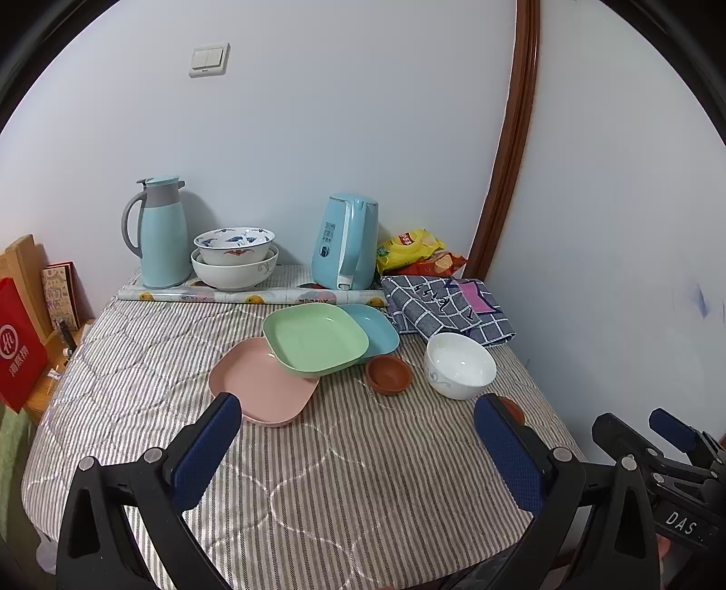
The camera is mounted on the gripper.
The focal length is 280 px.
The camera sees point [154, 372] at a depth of 0.342 m.
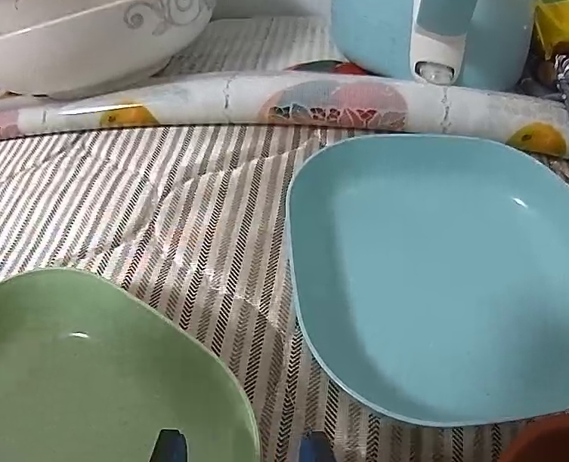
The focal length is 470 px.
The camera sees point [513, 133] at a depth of 0.246 m.
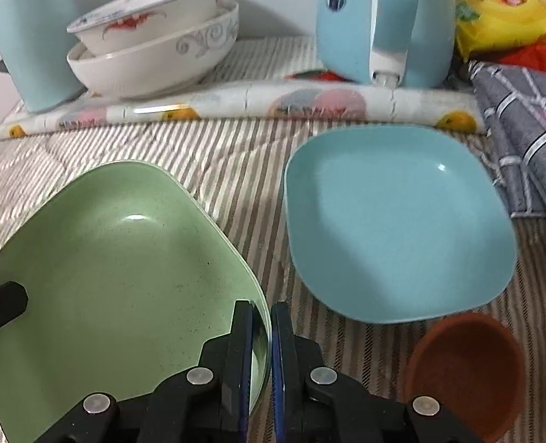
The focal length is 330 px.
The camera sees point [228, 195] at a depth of 0.238 m.
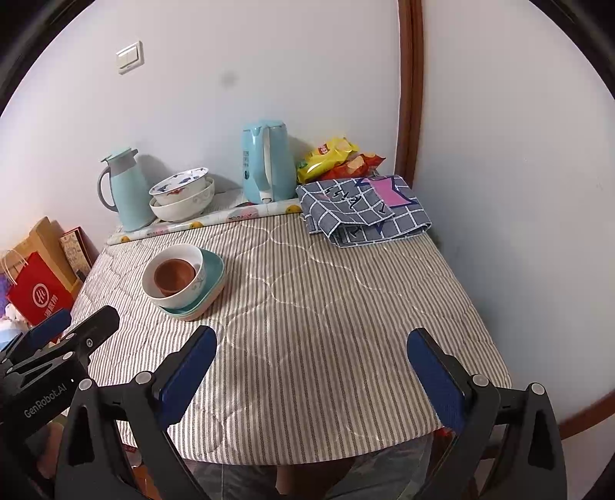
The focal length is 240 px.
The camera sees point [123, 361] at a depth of 0.288 m.
